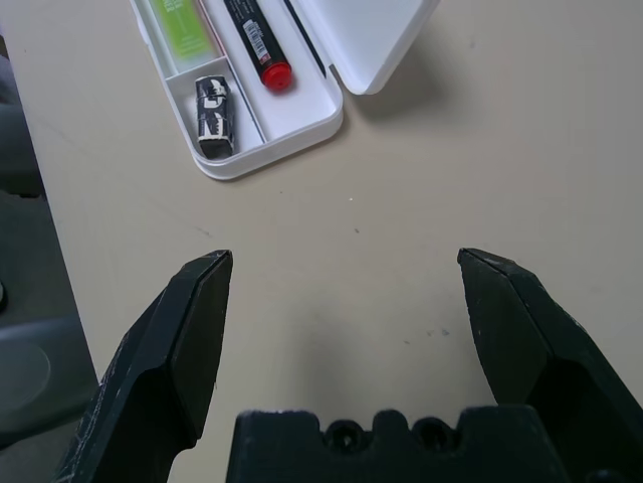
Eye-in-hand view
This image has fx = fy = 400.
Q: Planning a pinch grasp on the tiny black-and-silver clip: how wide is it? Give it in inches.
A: 0.7 in
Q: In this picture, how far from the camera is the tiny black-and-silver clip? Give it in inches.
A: 8.3 in
